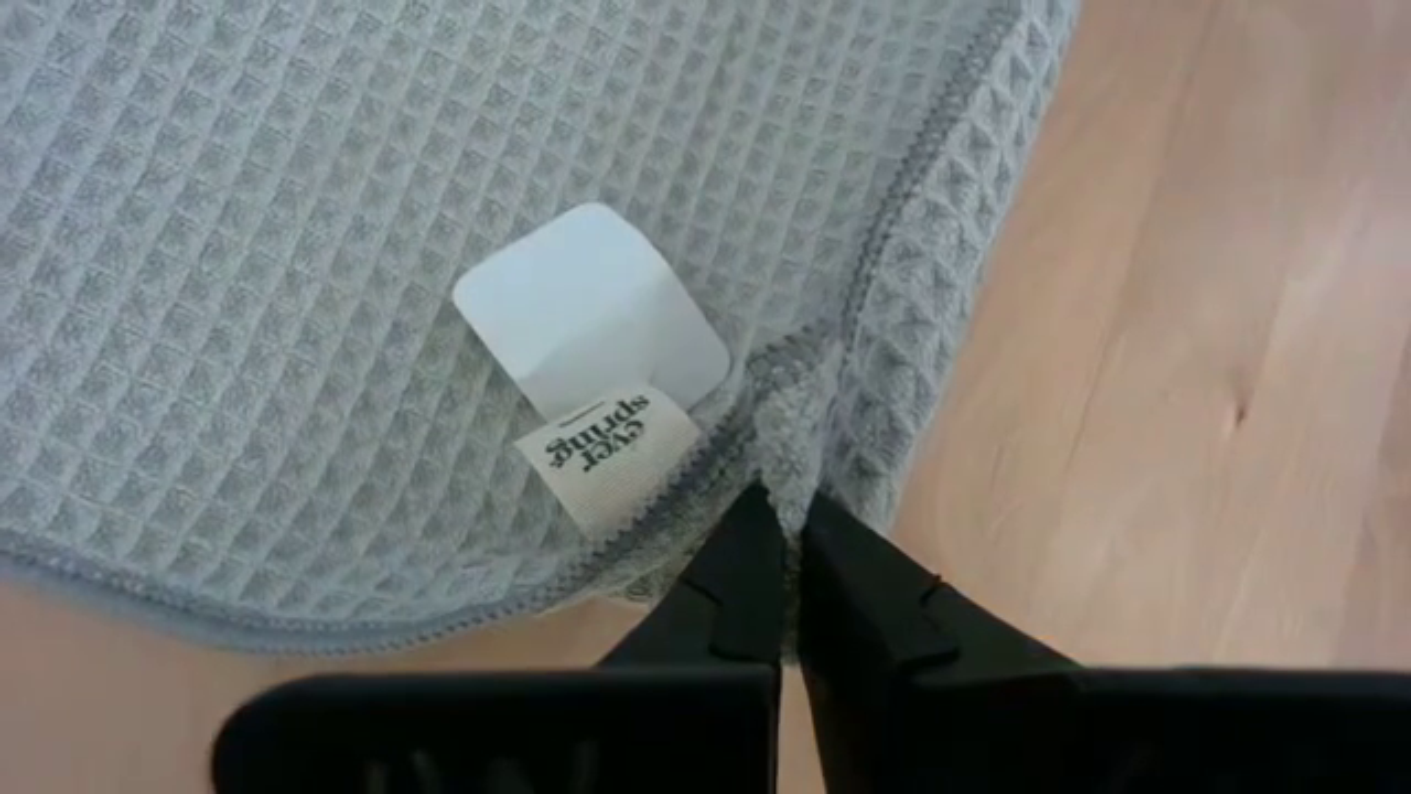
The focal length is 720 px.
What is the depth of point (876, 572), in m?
0.07
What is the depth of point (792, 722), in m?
0.15
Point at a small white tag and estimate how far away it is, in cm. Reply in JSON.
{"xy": [605, 453], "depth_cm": 13.0}
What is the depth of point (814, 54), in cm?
15.7
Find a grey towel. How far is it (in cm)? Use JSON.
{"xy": [276, 155], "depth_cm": 13.0}
